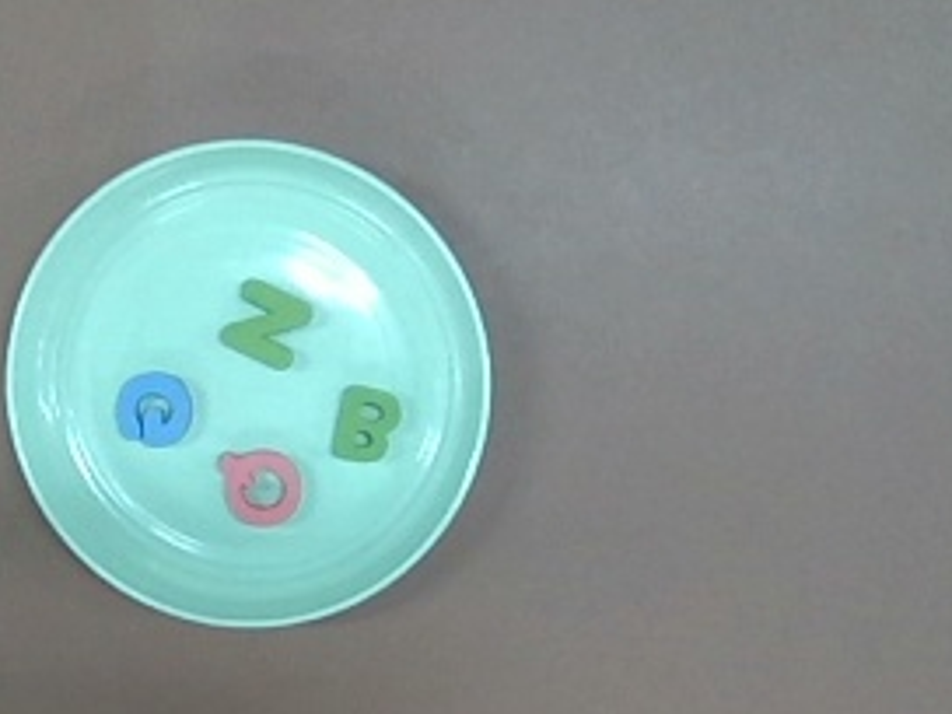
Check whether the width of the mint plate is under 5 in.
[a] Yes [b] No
[b] No
